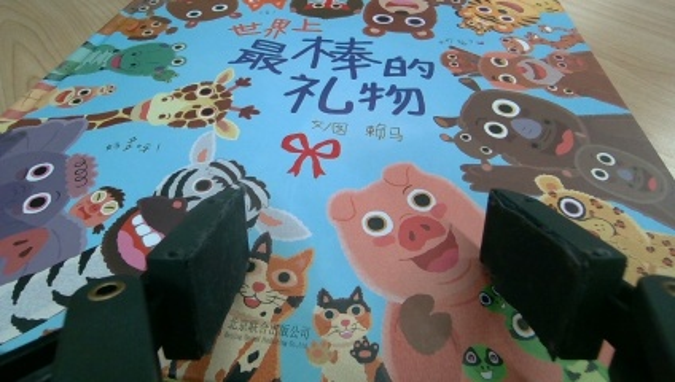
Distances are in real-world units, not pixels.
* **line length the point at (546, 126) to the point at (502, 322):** 8.9 cm
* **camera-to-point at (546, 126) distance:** 14.1 cm
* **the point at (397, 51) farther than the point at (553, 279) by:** 11.1 cm
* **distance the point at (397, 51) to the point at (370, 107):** 4.9 cm
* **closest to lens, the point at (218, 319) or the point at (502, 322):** the point at (218, 319)
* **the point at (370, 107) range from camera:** 14.9 cm
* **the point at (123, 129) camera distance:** 14.1 cm
